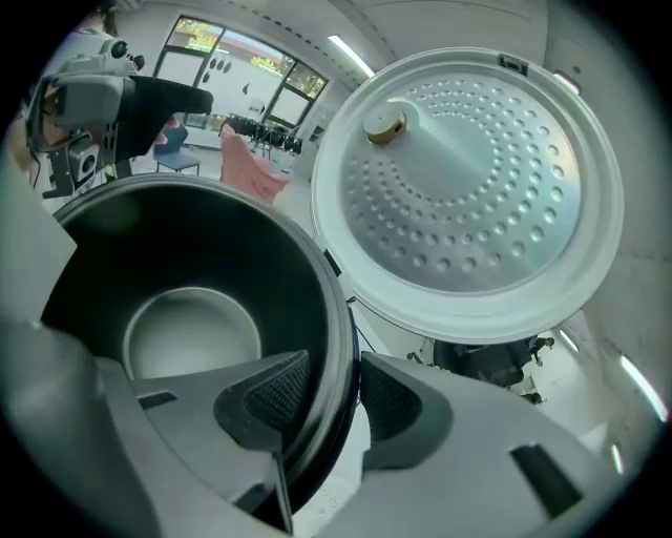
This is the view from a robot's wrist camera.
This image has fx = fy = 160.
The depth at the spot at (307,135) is 2939 millimeters.
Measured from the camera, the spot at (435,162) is 95 millimeters away.
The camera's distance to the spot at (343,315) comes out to 116 millimeters.
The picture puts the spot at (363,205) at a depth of 141 millimeters.
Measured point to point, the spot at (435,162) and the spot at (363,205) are 71 millimeters apart.
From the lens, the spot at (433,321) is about 92 millimeters away.
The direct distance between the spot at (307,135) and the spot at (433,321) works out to 4383 millimeters.
